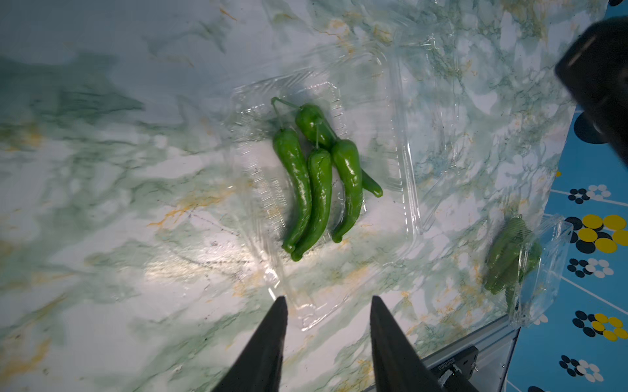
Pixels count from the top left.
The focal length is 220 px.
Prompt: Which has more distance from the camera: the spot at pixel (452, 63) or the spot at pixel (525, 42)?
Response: The spot at pixel (525, 42).

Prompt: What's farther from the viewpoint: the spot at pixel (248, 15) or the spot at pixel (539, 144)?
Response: The spot at pixel (539, 144).

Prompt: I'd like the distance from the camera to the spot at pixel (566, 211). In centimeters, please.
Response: About 49.7 centimeters.

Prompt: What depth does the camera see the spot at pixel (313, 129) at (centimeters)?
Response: About 18.0 centimeters.

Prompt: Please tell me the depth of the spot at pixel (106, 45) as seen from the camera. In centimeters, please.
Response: About 12.7 centimeters.

